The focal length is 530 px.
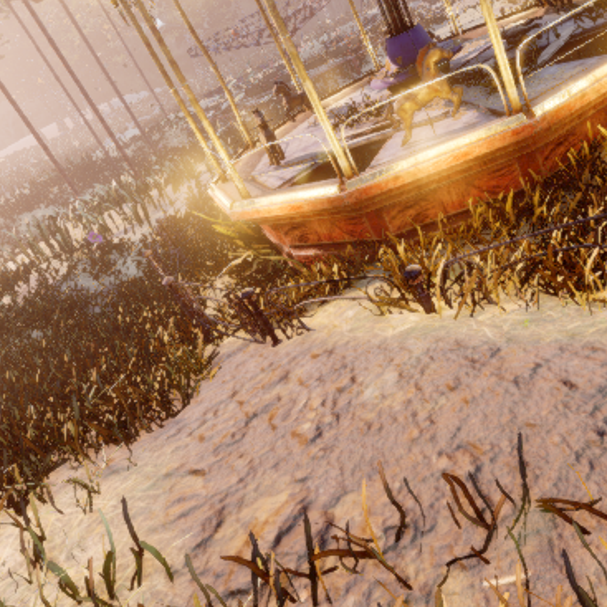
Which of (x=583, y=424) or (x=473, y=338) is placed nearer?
(x=583, y=424)

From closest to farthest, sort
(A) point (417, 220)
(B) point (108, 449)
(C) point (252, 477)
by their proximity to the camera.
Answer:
(C) point (252, 477), (B) point (108, 449), (A) point (417, 220)

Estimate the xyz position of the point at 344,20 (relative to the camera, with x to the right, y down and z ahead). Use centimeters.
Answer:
(430, -2915, 5156)

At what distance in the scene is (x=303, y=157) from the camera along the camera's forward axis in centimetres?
813

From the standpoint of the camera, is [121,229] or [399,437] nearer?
[399,437]

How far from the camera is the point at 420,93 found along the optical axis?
227 inches

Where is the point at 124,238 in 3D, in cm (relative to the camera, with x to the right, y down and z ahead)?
(-434, -166, 1339)

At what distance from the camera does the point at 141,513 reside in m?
3.65

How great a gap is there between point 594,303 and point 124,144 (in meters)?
35.2

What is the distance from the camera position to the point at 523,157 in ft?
18.2

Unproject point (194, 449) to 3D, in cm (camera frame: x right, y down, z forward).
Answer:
(-80, 108, 424)

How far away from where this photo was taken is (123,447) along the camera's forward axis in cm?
477

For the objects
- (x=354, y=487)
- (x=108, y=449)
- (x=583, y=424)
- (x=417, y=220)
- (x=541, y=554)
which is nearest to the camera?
(x=541, y=554)

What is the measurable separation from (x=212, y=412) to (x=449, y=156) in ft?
11.0

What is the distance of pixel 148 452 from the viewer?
4.52 metres

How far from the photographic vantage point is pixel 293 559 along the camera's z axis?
2.71m

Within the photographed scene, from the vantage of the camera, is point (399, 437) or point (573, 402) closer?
point (573, 402)

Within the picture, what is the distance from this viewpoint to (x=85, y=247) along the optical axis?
14074 millimetres

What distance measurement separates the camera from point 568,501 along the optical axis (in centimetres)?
202

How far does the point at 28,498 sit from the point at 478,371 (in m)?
3.26

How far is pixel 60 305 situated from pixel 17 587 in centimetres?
849

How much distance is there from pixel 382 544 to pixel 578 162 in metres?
5.10

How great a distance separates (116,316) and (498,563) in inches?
339
